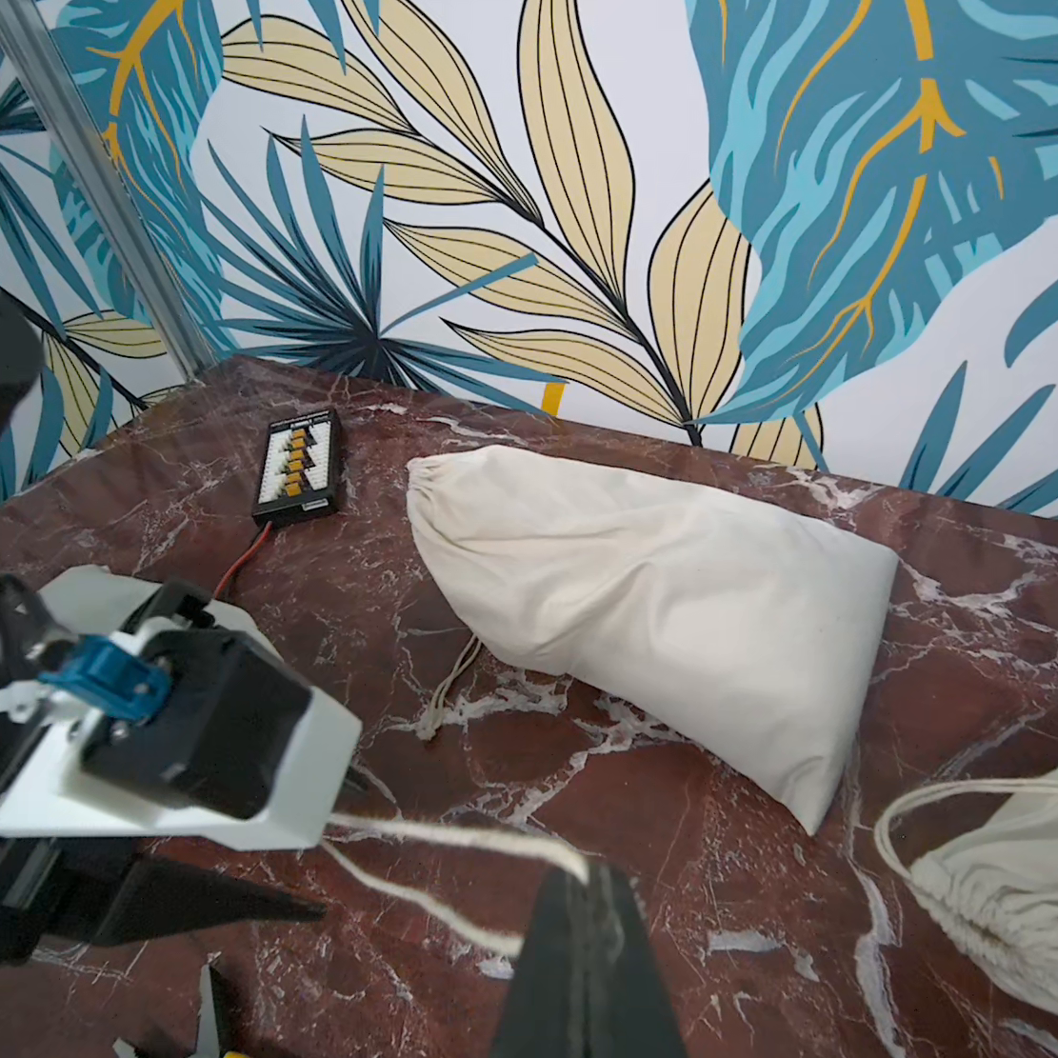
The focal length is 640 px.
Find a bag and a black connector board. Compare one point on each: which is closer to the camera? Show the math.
Bag: pixel (682, 594), depth ≈ 33.3 cm
Black connector board: pixel (301, 459), depth ≈ 59.2 cm
Depths: 33.3 < 59.2
Closer to the camera: bag
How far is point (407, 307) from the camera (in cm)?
64.0
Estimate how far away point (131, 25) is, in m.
0.580
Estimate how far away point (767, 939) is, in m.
0.300
